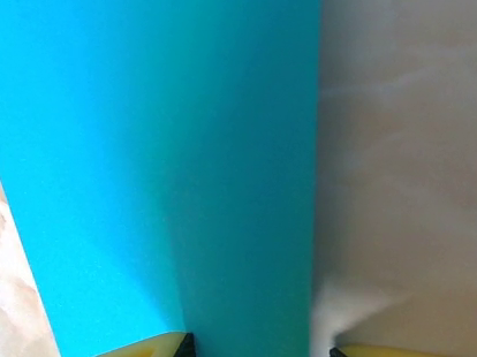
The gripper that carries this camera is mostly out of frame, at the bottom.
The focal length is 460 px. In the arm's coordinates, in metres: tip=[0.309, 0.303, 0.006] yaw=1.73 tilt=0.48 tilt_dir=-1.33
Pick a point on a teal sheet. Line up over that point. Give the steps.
Teal sheet: at (135, 38)
Where the gripper would land: (275, 353)
Gap right in the image ≈ -0.026 m
Gap up in the image ≈ 0.062 m
Image right, in the arm's axes = (cos(yaw), sin(yaw)) = (cos(1.73), sin(1.73)) = (-0.159, 0.987)
Image up, in the arm's axes = (-sin(yaw), cos(yaw)) = (-0.987, -0.159)
Move = gap right × image right + gap up × image up = -0.026 × (-0.159, 0.987) + 0.062 × (-0.987, -0.159) = (-0.057, -0.036) m
Target = tip + move = (0.309, 0.303) + (-0.057, -0.036) = (0.252, 0.267) m
Length of the move = √((-0.057)² + (-0.036)²) = 0.067 m
Lined up before moving (within 0.02 m)? 0.067 ≥ 0.02, so no
